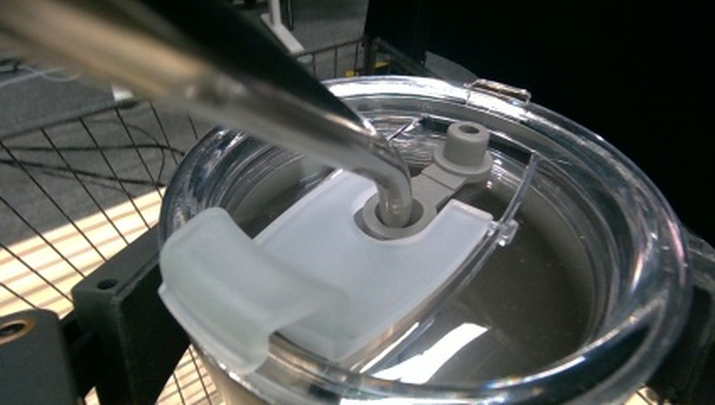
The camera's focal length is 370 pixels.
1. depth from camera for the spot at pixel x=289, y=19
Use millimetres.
1882 millimetres
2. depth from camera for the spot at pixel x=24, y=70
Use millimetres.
1507 millimetres
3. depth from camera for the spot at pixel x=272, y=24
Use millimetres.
1794 millimetres
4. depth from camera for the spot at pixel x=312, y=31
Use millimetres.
1874 millimetres
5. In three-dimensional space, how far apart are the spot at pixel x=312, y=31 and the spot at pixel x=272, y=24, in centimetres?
20.6 centimetres
